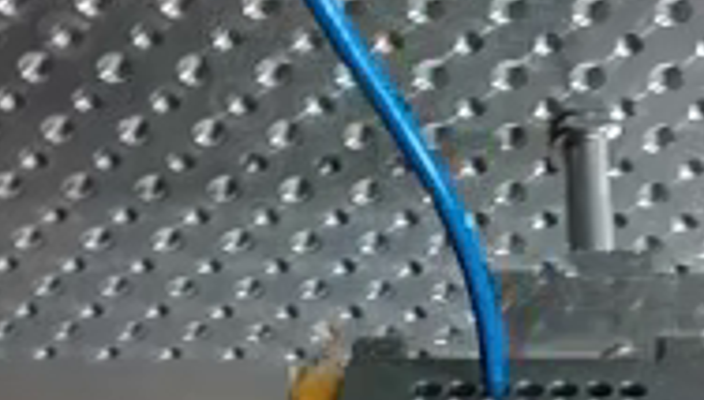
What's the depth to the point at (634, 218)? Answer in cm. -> 31.4 cm
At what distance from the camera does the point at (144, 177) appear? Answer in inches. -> 13.0 in
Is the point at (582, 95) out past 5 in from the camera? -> yes
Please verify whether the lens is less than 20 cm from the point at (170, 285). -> no
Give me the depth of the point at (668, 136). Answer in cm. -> 29.7 cm
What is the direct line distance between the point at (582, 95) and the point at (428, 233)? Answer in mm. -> 65 mm
